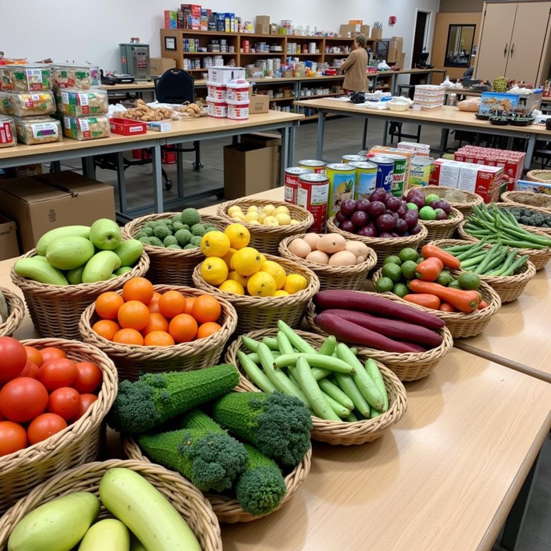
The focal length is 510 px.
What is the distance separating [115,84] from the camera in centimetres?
674

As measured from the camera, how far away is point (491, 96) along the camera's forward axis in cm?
518

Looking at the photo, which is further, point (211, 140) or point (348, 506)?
point (211, 140)

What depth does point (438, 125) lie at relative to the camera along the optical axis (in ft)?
17.5

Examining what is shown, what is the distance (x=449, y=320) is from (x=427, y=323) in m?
0.15

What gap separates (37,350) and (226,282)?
52 centimetres

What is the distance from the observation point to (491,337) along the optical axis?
156cm

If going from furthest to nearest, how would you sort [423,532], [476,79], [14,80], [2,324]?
1. [476,79]
2. [14,80]
3. [2,324]
4. [423,532]

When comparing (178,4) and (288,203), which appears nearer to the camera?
(288,203)

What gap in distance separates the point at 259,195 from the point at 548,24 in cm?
990

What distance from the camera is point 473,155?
9.16 feet

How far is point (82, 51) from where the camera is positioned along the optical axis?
7.12 meters

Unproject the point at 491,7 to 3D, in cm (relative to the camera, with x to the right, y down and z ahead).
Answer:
(434, -537, 1015)

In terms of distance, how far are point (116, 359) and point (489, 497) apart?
0.80 meters

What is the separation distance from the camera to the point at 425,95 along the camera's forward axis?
5578mm

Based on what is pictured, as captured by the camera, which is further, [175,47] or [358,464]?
[175,47]

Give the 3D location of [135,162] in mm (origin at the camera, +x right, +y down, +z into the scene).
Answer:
(-1423, -1144, 5133)

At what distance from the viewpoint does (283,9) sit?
9.70m

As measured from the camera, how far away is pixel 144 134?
3877 millimetres

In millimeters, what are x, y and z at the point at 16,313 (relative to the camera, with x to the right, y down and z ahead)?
(-607, 90, 1186)

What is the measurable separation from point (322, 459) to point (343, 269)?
0.62 metres

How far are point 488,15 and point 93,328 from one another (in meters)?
11.5

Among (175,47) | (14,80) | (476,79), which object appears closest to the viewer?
(14,80)
